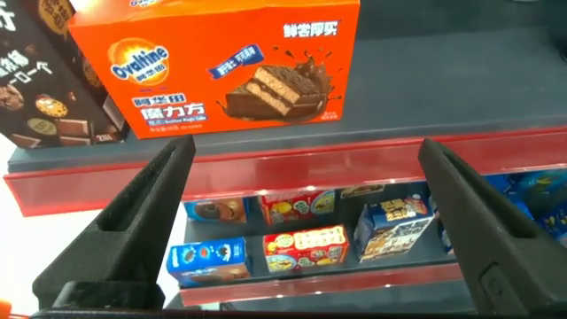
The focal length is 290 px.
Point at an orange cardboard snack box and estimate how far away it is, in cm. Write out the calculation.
Position in the image: (215, 66)
Endpoints: (95, 69), (348, 69)
Span in the image = 348 - 95 = 253 px
Real span ≈ 17.4 cm
Depth = focal length · real span / span in the image = 290 · 17.4 / 253 = 19.9 cm
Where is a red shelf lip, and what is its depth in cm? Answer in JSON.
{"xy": [239, 174], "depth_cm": 24.5}
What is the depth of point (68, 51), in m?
0.189
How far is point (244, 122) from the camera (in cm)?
24.3
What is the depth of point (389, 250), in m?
0.544
